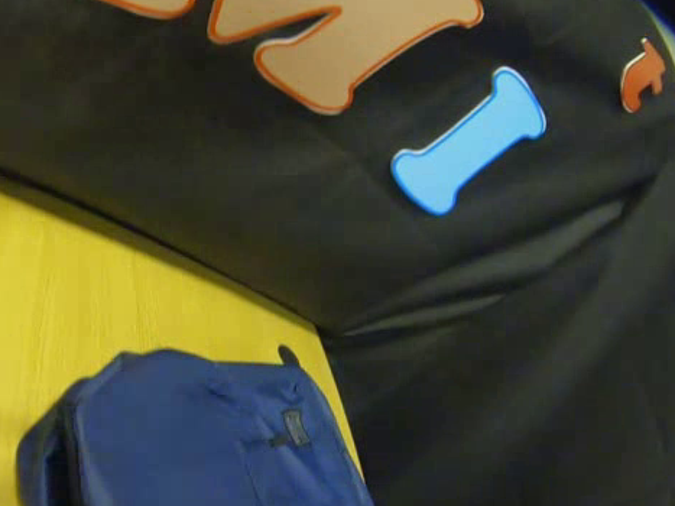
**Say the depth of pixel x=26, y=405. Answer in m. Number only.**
0.339

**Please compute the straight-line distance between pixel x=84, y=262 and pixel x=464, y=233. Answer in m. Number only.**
0.574

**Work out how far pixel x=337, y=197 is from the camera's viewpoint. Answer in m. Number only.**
0.617

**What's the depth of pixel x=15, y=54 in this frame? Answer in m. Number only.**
0.336

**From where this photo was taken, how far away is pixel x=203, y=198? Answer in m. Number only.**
0.567

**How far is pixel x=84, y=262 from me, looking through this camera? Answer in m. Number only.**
0.532

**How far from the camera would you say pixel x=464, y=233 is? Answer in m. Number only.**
0.740

